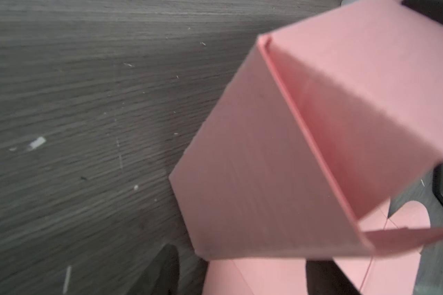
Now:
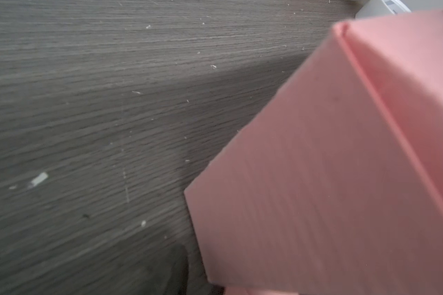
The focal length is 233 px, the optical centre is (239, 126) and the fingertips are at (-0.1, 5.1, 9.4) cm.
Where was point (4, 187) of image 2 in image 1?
[4, 148]
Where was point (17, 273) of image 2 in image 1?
[23, 224]
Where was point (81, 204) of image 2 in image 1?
[78, 168]
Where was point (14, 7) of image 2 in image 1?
out of view
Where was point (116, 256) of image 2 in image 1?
[112, 214]
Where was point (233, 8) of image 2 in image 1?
out of view
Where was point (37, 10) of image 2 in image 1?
out of view
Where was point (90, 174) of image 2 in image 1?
[86, 141]
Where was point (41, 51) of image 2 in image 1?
[30, 14]
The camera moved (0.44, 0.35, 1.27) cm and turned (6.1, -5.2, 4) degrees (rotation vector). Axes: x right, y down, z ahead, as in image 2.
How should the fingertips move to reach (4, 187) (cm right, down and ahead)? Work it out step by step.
In image 1: (4, 148)
Lens distortion: small
With the camera's turn undone = (4, 148) rotated by (-6.1, 5.2, -4) degrees = (42, 185)
Disparity in x = 42 − 4 = 38 px
Pixels from centre = 42 − 239 = -197 px
Depth = (focal length × move right − pixels from centre × move ahead) ÷ disparity = (233 × 0.44 − (-197) × 1.27) ÷ 38 = (102.52 − (-250.19)) ÷ 38 = 352.71 ÷ 38 = 9.3 cm
Right of the camera = (x − centre x) × depth ÷ focal length = (4 − 239) × 9.3 ÷ 233 = -9.4 cm
Down from the camera = (y − centre y) × depth ÷ focal length = (187 − 126) × 9.3 ÷ 233 = 2.4 cm
Offset = (right, down, depth) − fingertips = (-9.4, 2.4, 9.3) − (-0.1, 5.1, 9.4) = (-9.3, -2.7, -0.1) cm
If I closed now, would that point be between the fingertips? no
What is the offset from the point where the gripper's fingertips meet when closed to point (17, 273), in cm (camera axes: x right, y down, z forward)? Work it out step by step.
In image 1: (23, 224)
Lens distortion: small
With the camera's turn undone = (23, 224) rotated by (-6.1, 5.2, -4) degrees = (57, 260)
Disparity in x = 57 − 17 = 40 px
Pixels from centre = 57 − 239 = -182 px
Depth = (focal length × move right − pixels from centre × move ahead) ÷ disparity = (233 × 0.44 − (-182) × 1.27) ÷ 40 = (102.52 − (-231.14)) ÷ 40 = 333.66 ÷ 40 = 8.3 cm
Right of the camera ≈ -8.0 cm
Down from the camera ≈ 4.9 cm
Offset = (right, down, depth) − fingertips = (-8.0, 4.9, 8.3) − (-0.1, 5.1, 9.4) = (-7.9, -0.2, -1.1) cm
If I closed now, would that point be between the fingertips? no
